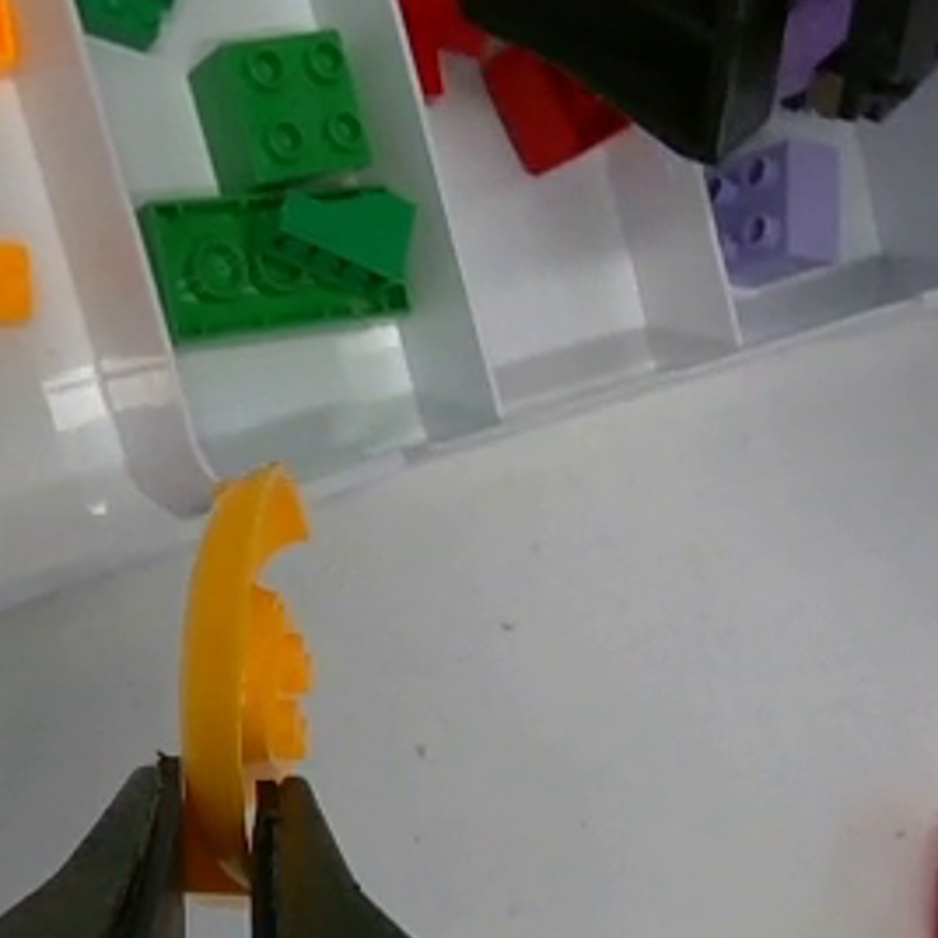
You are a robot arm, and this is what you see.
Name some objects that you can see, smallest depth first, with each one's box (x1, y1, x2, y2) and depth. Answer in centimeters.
green toy block: [273, 186, 416, 290], 30.5 cm
green toy block: [192, 32, 371, 192], 30.6 cm
green toy block: [136, 196, 410, 346], 31.3 cm

